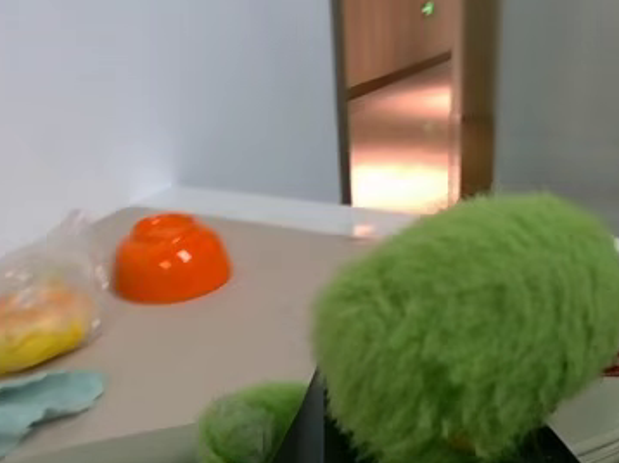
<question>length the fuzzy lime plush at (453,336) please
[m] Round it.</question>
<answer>0.03m</answer>
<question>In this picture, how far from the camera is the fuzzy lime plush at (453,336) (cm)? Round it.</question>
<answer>6cm</answer>
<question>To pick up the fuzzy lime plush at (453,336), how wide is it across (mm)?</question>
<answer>24mm</answer>
